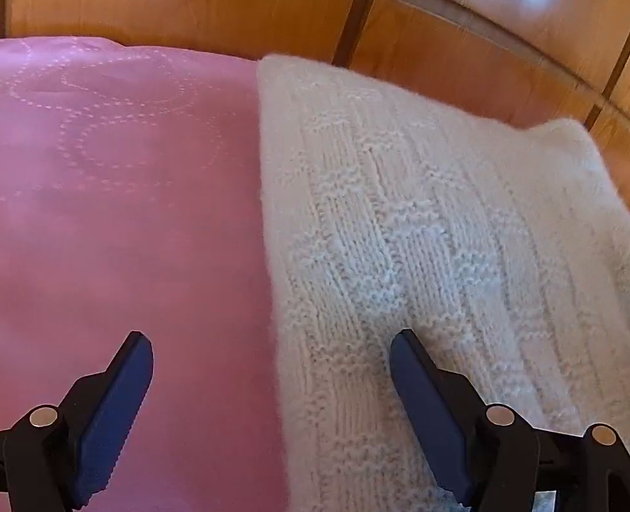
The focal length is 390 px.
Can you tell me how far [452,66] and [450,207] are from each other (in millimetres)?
361

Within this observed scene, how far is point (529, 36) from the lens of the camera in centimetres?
39.3

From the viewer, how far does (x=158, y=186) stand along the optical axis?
0.20 m

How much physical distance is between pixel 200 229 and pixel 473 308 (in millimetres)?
127

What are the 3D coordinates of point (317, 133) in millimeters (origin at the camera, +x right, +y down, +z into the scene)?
(2, -53, 168)

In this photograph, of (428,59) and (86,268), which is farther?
(428,59)

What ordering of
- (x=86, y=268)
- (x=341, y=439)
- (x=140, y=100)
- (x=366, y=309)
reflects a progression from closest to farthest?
1. (x=341, y=439)
2. (x=366, y=309)
3. (x=86, y=268)
4. (x=140, y=100)

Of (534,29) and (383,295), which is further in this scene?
(534,29)

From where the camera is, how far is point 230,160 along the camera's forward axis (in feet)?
0.77

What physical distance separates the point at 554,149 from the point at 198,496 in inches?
10.43

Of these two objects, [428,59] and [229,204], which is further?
[428,59]

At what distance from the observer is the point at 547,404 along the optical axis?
0.11 meters

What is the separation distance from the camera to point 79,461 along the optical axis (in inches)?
2.37

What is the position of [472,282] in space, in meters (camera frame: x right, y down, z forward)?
(0.056, 0.010, 0.134)

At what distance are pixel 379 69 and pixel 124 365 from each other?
0.42 m

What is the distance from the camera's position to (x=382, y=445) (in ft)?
0.32

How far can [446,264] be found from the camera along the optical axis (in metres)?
0.14

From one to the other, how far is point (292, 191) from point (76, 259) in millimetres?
97

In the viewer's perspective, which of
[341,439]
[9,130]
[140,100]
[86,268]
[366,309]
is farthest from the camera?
[140,100]

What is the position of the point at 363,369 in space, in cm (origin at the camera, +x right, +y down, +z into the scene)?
(1.4, 3.3, 11.3)

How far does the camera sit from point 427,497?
0.09m

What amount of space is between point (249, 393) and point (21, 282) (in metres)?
0.10

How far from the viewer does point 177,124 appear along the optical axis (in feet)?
0.79
